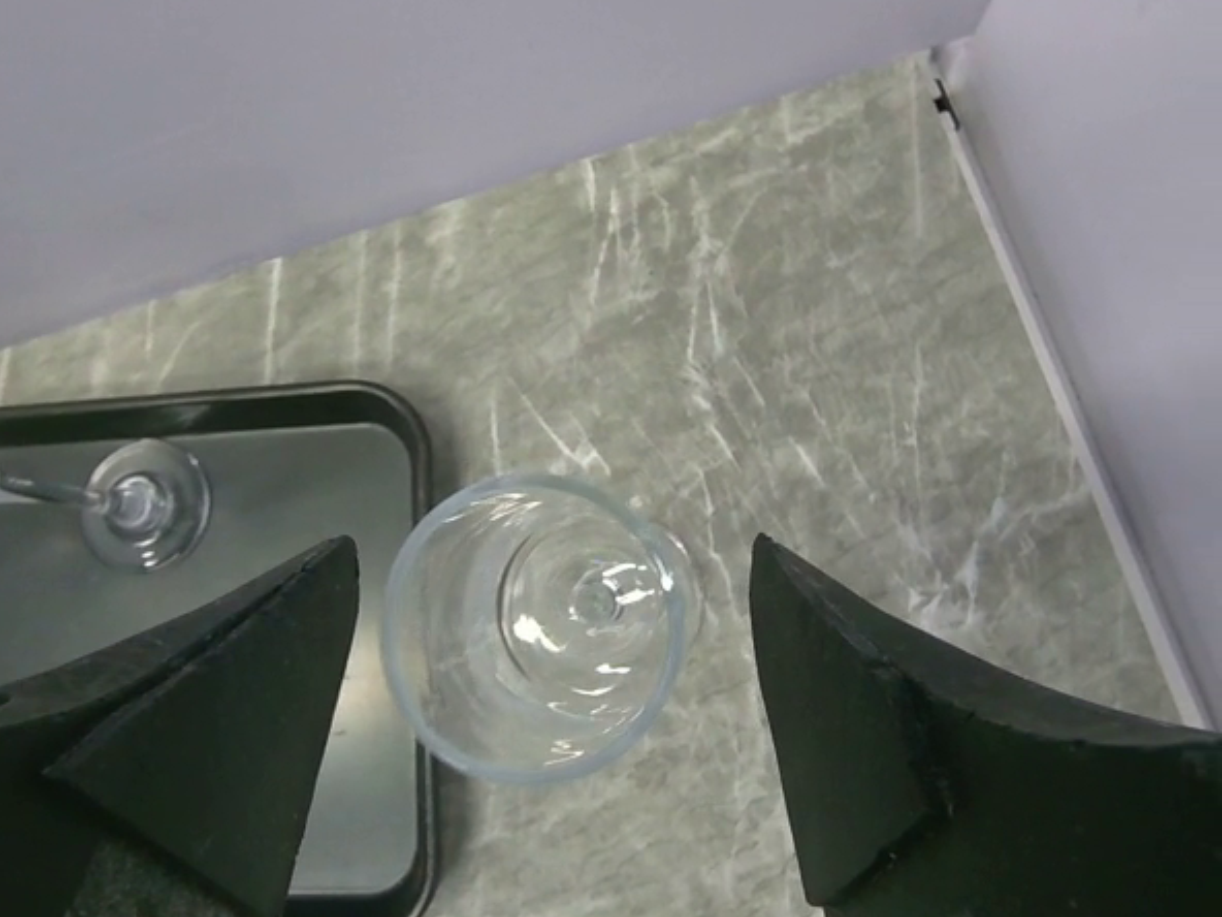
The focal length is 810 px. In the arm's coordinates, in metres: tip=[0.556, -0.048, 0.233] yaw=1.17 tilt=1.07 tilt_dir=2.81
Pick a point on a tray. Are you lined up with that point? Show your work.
Tray: pixel (310, 463)
Spot straight below the gripper: (627, 592)
Error right in the picture: about -0.149 m
Error up in the picture: about 0.060 m
Picture right, in the arm's axes = (cos(yaw), sin(yaw)) = (cos(1.17), sin(1.17)) = (0.390, 0.921)
Picture up, in the arm's axes = (-sin(yaw), cos(yaw)) = (-0.921, 0.390)
Move = error right * picture right + error up * picture up = -0.149 * (0.390, 0.921) + 0.060 * (-0.921, 0.390) = (-0.113, -0.114) m
Goal = tip + move = (0.556, -0.048) + (-0.113, -0.114) = (0.443, -0.162) m
Length of the move = sqrt((-0.113)^2 + (-0.114)^2) = 0.161 m
Lined up (within 0.02 m)? 0.161 >= 0.02, so no
